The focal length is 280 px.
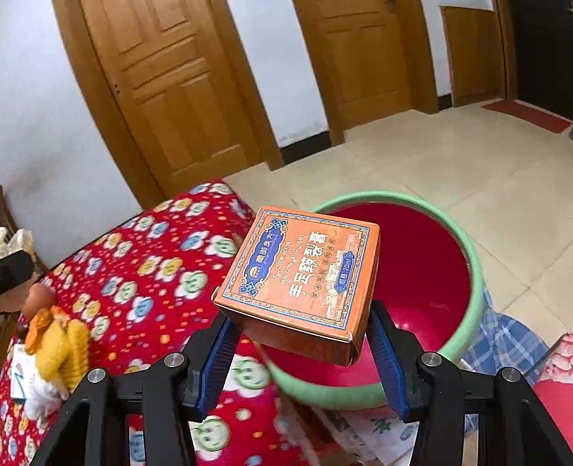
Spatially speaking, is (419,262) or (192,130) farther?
(192,130)

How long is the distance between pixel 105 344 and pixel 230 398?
18.3 cm

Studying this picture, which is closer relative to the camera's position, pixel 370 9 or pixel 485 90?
pixel 370 9

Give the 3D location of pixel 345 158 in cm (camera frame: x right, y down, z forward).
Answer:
(35.9, -45.9, 164.7)

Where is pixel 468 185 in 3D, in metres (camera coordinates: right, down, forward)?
(0.856, -0.226, 1.107)

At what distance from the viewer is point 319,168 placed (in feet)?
5.376

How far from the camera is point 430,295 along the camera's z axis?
35.1 cm

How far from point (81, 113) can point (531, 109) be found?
132.59 inches

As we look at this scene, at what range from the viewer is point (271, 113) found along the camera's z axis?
5.220 ft

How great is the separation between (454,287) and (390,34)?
2.145m

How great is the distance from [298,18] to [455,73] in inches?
53.47

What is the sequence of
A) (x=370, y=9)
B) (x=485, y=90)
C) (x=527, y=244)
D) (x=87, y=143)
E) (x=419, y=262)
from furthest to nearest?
1. (x=485, y=90)
2. (x=370, y=9)
3. (x=87, y=143)
4. (x=527, y=244)
5. (x=419, y=262)

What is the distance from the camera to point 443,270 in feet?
0.945

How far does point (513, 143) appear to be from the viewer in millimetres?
1247

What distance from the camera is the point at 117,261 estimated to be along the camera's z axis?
1.259 ft

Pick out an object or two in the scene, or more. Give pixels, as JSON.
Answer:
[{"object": "paper ball", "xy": [2, 243]}]

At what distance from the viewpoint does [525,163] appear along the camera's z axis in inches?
42.44

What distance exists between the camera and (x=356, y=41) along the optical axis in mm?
1612
